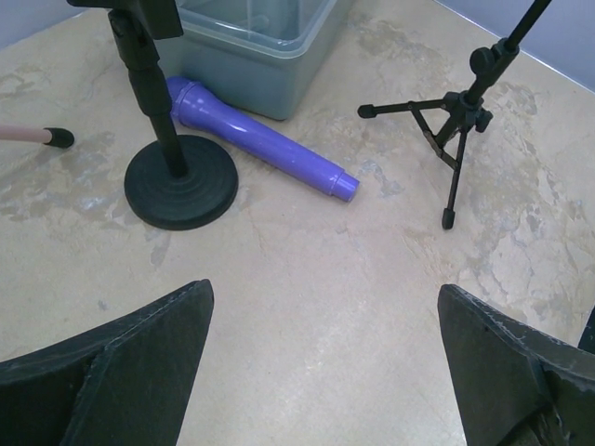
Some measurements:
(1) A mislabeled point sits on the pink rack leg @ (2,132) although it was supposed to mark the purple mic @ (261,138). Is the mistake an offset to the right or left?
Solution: left
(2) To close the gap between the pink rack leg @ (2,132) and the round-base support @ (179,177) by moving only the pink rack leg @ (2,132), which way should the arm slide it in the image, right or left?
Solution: right
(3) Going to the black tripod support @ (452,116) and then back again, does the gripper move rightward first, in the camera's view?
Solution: yes
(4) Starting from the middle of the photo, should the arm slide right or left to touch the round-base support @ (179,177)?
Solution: left
